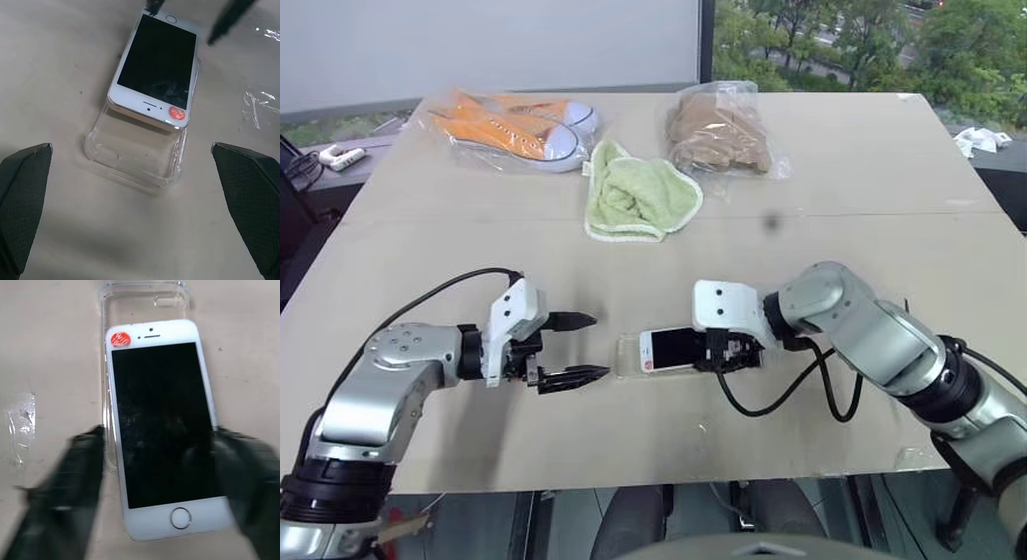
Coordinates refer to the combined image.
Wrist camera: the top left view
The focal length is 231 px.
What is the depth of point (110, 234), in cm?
11.3
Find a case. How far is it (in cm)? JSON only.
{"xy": [135, 153], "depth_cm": 14.1}
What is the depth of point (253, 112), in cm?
17.9
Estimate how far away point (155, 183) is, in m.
0.13
